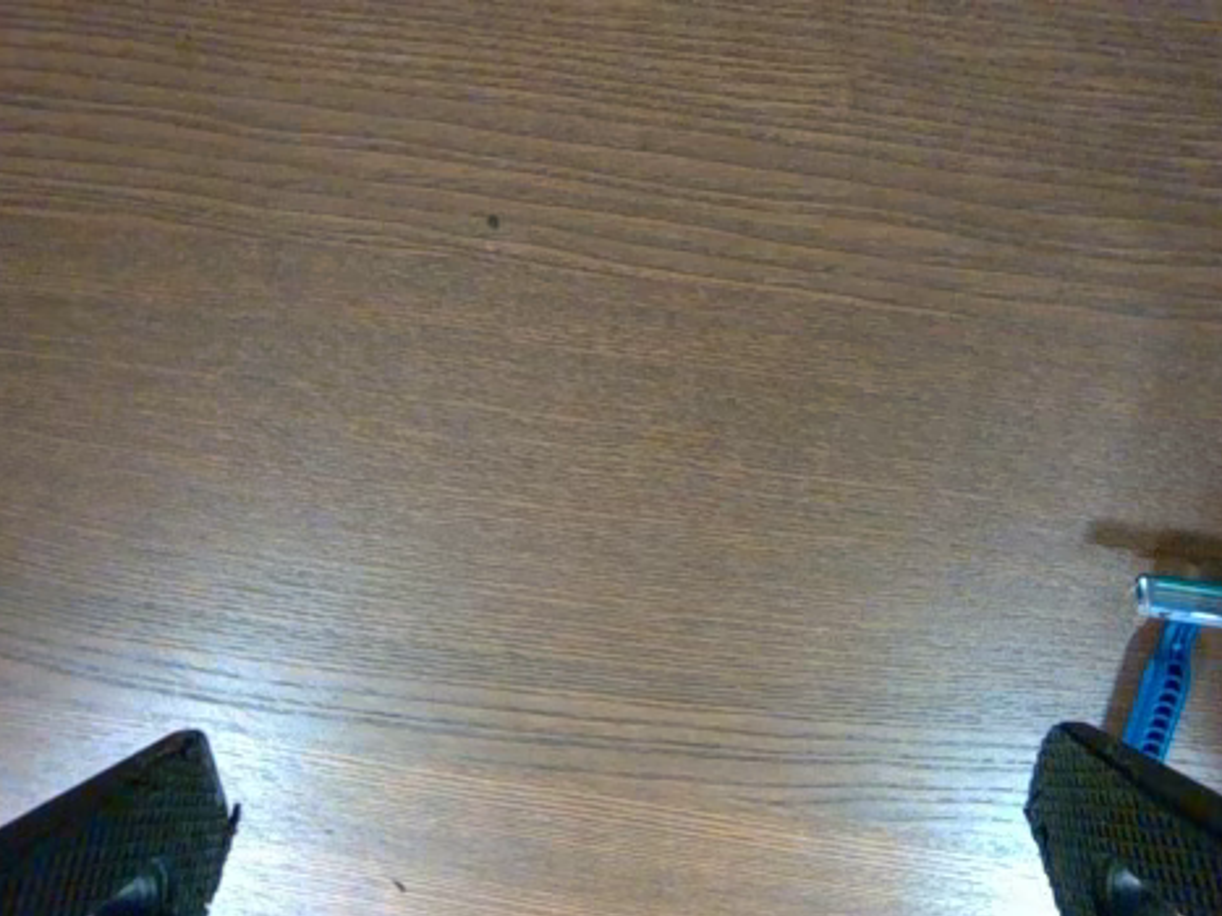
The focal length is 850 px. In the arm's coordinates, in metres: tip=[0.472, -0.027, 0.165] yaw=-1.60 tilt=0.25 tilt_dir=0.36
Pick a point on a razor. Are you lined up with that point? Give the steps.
Razor: pixel (1191, 603)
Spot straight below the gripper: (688, 456)
Gap right in the picture ≈ 0.145 m
Gap up in the picture ≈ -0.035 m
Picture right, in the arm's axes = (cos(yaw), sin(yaw)) = (cos(-1.60), sin(-1.60)) = (-0.029, -1.000)
Picture up, in the arm's axes = (-sin(yaw), cos(yaw)) = (1.000, -0.029)
Move = gap right * picture right + gap up * picture up = 0.145 * (-0.029, -1.000) + (-0.035) * (1.000, -0.029) = (-0.039, -0.144) m
New position = tip + move = (0.472, -0.027) + (-0.039, -0.144) = (0.433, -0.171) m
Length of the move = sqrt((-0.039)^2 + (-0.144)^2) = 0.149 m
Lined up (within 0.02 m)? 0.149 >= 0.02, so no
